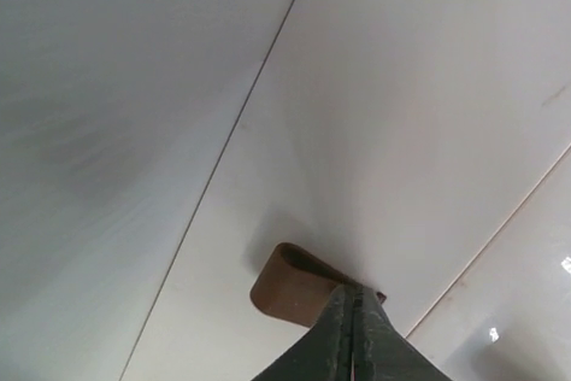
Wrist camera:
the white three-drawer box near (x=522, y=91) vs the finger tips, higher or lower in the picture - Higher
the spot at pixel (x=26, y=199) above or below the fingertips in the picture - Above
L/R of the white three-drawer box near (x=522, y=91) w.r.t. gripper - Right
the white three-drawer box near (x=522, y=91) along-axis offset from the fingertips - 2.6 cm
